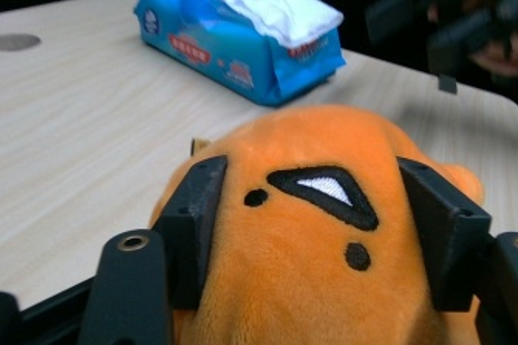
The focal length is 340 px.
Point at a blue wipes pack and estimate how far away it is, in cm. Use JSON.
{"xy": [192, 27], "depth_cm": 31.5}
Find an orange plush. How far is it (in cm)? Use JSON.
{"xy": [316, 280], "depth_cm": 6.3}
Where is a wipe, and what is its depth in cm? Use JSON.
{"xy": [291, 16], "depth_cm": 29.5}
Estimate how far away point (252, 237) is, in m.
0.068
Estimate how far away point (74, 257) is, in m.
0.173
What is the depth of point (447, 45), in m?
0.196
